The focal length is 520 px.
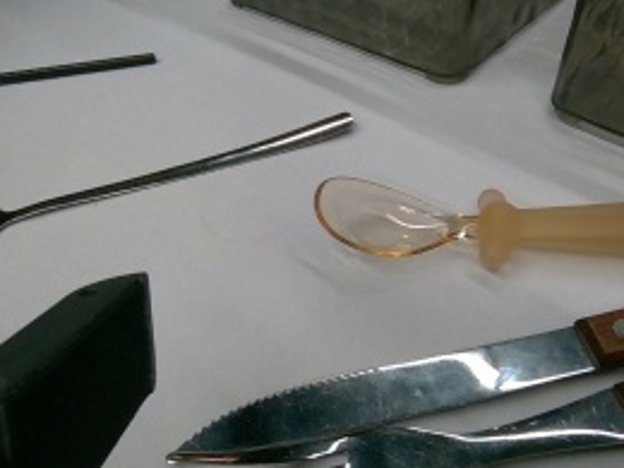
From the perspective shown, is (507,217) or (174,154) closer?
(507,217)

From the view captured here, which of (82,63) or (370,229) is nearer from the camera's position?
(370,229)

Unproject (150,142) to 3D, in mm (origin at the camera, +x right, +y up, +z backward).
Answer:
(-66, 37, -217)

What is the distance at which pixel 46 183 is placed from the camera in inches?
8.20

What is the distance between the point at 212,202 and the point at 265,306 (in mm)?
51

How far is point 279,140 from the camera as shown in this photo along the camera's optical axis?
20.4 centimetres

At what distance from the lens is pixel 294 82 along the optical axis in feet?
0.756

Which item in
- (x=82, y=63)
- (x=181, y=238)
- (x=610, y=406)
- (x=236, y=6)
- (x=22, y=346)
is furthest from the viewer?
(x=236, y=6)

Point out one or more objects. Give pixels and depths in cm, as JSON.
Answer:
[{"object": "knife", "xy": [406, 392], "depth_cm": 12.9}]

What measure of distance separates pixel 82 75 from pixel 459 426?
9.29 inches

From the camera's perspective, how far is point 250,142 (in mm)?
207

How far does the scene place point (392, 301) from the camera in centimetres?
14.9

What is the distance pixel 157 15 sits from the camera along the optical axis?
0.293 meters

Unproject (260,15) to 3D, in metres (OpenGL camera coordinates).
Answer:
(-0.026, 0.113, -0.277)

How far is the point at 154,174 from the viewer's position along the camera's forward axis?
0.661 feet

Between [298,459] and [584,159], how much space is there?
0.137 metres

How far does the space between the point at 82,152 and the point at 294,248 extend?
4.24 inches

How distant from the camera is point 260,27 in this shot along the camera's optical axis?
26.8 centimetres
